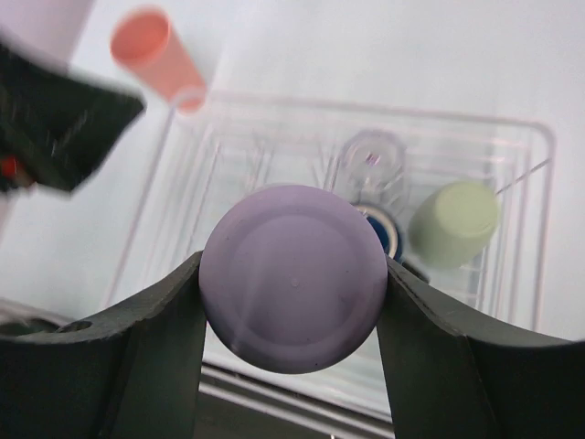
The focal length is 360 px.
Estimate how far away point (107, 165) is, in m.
0.565
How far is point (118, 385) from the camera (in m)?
0.069
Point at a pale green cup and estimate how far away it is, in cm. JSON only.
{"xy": [452, 219], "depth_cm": 30.5}
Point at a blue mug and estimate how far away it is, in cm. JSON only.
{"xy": [388, 232], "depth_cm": 33.3}
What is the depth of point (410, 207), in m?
0.440
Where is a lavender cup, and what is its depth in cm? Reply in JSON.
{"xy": [292, 297], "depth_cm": 11.2}
